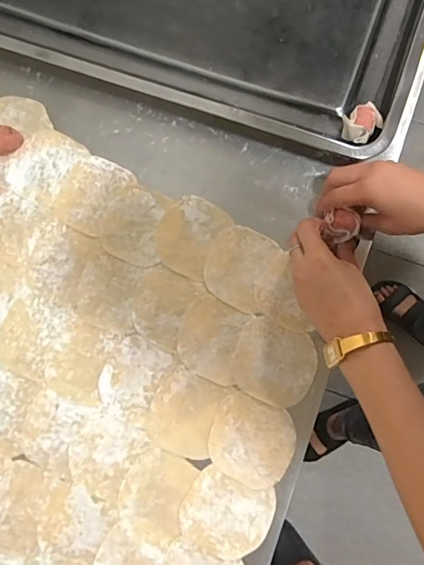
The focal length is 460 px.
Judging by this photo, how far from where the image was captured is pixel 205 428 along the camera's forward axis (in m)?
0.475

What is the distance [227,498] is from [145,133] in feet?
1.229

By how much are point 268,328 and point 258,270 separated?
0.058 metres

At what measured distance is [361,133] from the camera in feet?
1.411

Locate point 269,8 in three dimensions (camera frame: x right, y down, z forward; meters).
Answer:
(0.069, -0.313, 0.485)

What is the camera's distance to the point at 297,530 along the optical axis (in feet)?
3.857

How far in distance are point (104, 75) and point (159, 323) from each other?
0.255m

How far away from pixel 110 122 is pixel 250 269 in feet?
0.733

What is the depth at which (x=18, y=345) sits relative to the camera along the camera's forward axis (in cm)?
51.6

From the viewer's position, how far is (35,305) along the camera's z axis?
516mm

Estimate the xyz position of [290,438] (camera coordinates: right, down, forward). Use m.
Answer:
(0.083, 0.145, 0.459)

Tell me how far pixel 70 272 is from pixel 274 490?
0.293 metres

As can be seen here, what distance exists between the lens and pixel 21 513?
1.662 ft

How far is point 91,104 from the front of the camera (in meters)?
0.525

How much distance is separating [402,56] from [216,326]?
349 millimetres

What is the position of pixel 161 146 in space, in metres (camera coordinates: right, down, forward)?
(-0.047, -0.152, 0.504)

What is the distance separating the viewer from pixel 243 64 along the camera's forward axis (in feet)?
1.600

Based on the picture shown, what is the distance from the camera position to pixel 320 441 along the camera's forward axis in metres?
1.144
